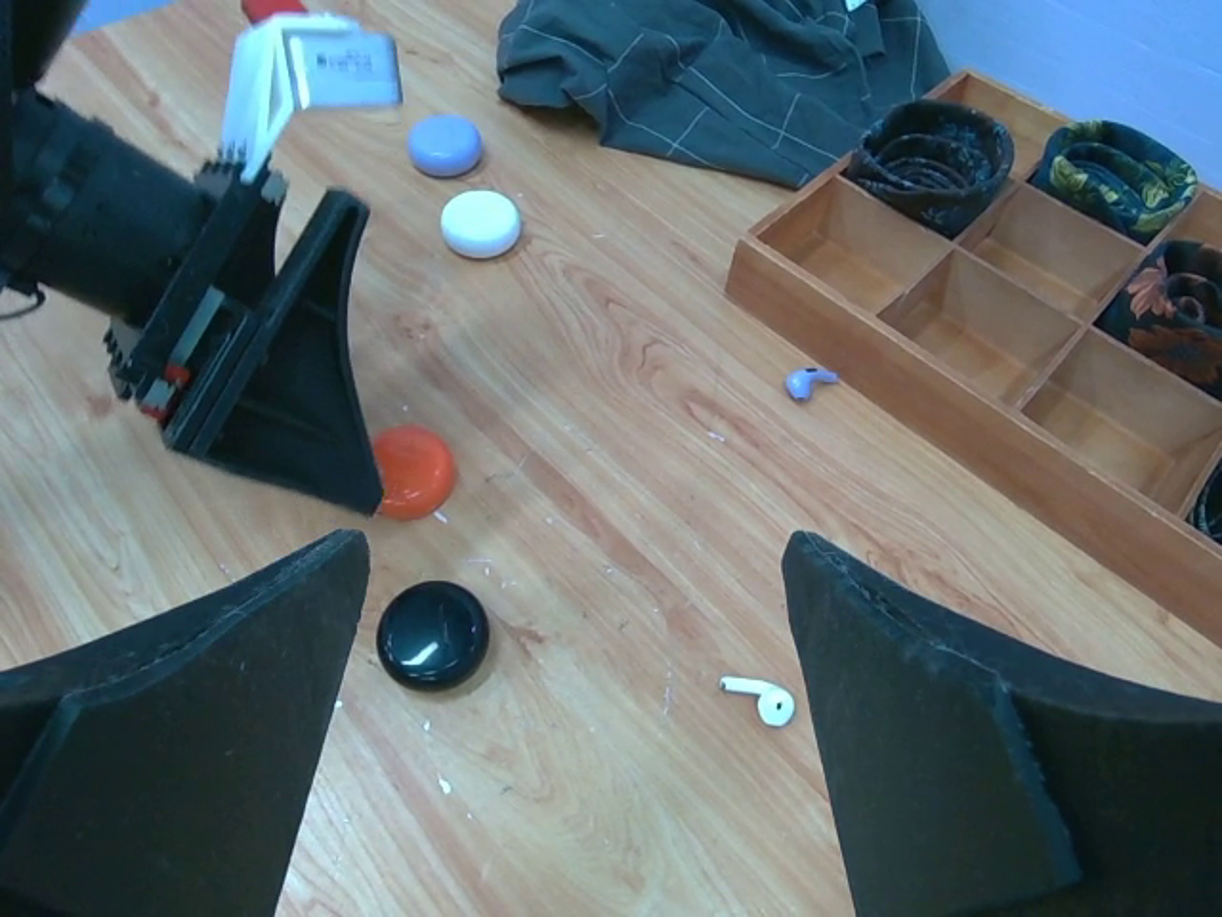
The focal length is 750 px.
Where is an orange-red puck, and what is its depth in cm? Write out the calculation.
Pixel: (413, 457)
Endpoints: (411, 427), (419, 519)
Size in the image = √((419 − 411)² + (519 − 427)²) = 92 px
Physical size ≈ 4.7 cm
Distance from the camera = focal length × physical size / size in the image = 750 × 4.7 / 92 = 38.3 cm
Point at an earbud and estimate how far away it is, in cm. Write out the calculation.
Pixel: (774, 705)
Endpoints: (737, 676), (789, 718)
Size in the image = √((789 − 737)² + (718 − 676)²) = 67 px
Physical size ≈ 2.8 cm
Distance from the camera = focal length × physical size / size in the image = 750 × 2.8 / 67 = 31.3 cm
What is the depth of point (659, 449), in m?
0.399
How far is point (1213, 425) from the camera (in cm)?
38.2
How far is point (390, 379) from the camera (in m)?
0.414
